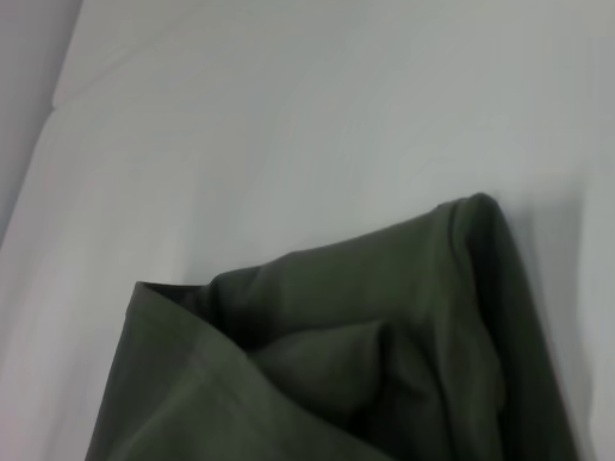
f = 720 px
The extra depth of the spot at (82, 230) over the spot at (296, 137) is 0.23 m.
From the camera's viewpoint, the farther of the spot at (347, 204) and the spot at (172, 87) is the spot at (172, 87).
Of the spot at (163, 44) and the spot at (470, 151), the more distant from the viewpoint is the spot at (163, 44).
